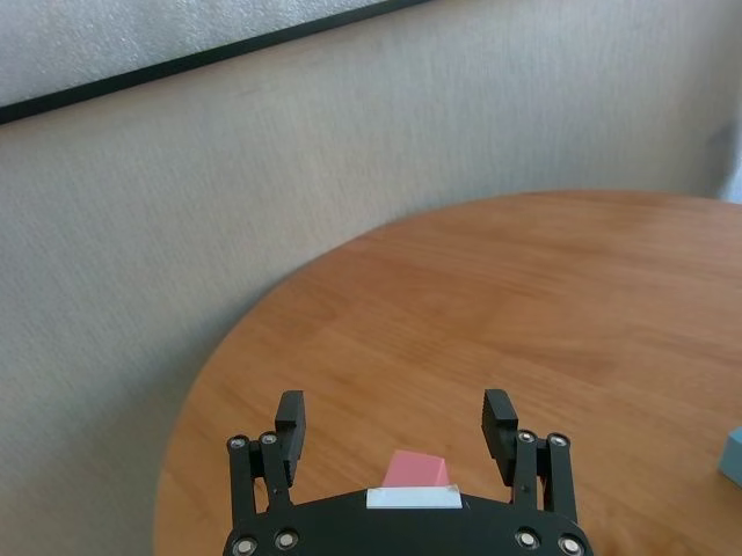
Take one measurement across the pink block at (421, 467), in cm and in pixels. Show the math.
Actual size ≈ 3.3 cm
Endpoints: (387, 469), (445, 467)
Size in the image = √((445 - 387)² + (469 - 467)²) = 58 px
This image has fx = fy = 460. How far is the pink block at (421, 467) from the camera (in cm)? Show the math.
Distance = focal length × actual size / size in the image = 460 × 3.3 / 58 = 26.2 cm
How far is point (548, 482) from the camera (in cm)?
12.7
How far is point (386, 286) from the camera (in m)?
0.479
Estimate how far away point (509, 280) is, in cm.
43.8
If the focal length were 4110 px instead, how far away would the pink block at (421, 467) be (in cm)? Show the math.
Distance = focal length × actual size / size in the image = 4110 × 3.3 / 58 = 233.8 cm
